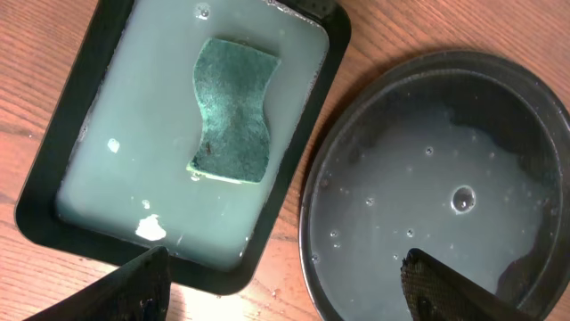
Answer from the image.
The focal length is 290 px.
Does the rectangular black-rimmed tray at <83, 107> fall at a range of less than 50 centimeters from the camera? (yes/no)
yes

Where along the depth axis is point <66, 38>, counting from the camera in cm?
approximately 23.9 centimeters

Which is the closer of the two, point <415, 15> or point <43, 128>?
point <43, 128>

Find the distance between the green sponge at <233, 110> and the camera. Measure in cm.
approximately 24.4 centimeters

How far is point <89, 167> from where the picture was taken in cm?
approximately 24.8 centimeters

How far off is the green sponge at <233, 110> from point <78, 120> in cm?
approximately 12.8 centimeters

